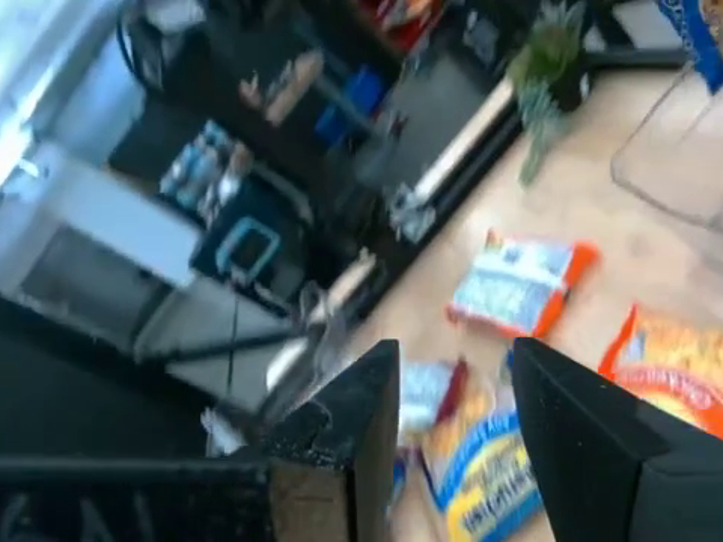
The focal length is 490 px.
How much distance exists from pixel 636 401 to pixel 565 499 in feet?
0.065

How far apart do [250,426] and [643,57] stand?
2.375 ft

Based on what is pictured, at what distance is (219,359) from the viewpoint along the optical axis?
74.3 centimetres

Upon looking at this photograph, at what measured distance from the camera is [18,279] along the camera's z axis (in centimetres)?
441.2

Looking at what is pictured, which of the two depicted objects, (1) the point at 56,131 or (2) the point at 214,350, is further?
(1) the point at 56,131

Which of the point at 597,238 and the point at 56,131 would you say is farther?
the point at 56,131

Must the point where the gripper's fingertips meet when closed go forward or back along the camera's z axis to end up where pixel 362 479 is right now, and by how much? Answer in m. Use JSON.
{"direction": "back", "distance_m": 0.044}

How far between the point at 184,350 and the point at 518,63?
0.594m

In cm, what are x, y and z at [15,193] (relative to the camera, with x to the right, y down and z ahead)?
(-278.0, -62.8, 418.5)

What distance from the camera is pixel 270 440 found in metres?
0.063

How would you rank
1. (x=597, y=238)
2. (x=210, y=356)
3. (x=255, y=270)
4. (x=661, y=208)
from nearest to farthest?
1. (x=661, y=208)
2. (x=597, y=238)
3. (x=210, y=356)
4. (x=255, y=270)

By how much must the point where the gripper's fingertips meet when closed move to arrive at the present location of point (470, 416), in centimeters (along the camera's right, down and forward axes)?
(7.3, 10.5, 30.2)

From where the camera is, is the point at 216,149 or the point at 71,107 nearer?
the point at 216,149

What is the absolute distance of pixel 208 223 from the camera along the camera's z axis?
266.8 cm

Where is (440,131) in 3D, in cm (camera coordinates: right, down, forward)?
(51.3, -89.5, 309.9)

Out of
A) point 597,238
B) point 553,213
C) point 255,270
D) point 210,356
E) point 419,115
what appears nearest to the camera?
point 597,238

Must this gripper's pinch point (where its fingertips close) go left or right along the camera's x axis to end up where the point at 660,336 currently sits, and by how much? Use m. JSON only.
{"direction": "right", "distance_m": 0.183}

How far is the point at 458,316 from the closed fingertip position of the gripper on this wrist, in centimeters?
42.2

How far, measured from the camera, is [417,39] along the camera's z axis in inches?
141.60

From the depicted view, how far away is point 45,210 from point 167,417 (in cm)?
430.3

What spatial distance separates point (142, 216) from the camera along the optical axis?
4434 mm

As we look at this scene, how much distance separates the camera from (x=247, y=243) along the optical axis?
262.8 cm

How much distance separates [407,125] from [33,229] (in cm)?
323.7

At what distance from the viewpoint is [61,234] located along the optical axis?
171.62 inches

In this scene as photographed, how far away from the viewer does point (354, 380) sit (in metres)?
0.081

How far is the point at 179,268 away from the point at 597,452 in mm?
4893

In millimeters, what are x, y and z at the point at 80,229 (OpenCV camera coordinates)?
(-2385, -354, 4378)
